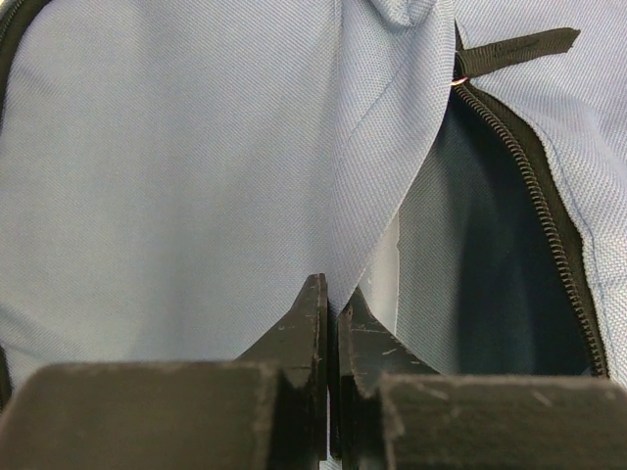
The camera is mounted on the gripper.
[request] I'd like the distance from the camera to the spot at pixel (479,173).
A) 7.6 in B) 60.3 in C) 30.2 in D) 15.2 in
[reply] A
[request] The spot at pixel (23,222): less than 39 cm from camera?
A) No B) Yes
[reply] B
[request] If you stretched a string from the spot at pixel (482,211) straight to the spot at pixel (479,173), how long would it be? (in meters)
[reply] 0.017 m.
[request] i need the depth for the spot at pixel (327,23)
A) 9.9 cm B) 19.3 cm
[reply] B
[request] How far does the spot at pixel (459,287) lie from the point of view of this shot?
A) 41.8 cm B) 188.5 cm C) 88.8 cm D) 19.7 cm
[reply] D
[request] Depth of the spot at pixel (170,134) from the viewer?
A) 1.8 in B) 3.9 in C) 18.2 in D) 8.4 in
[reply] D
